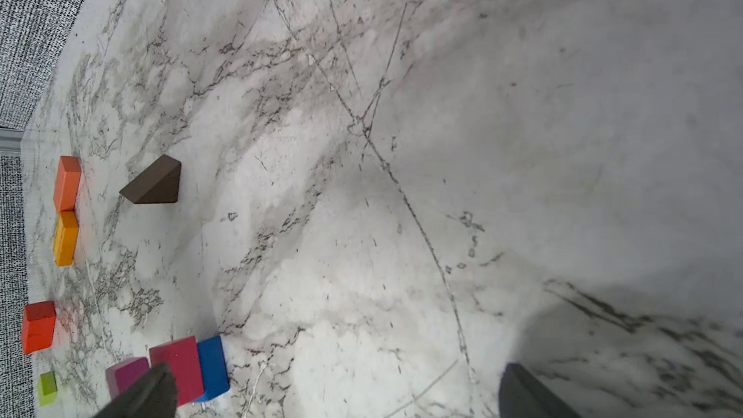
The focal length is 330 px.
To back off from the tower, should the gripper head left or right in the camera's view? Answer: right
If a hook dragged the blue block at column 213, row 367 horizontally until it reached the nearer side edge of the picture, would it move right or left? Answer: left
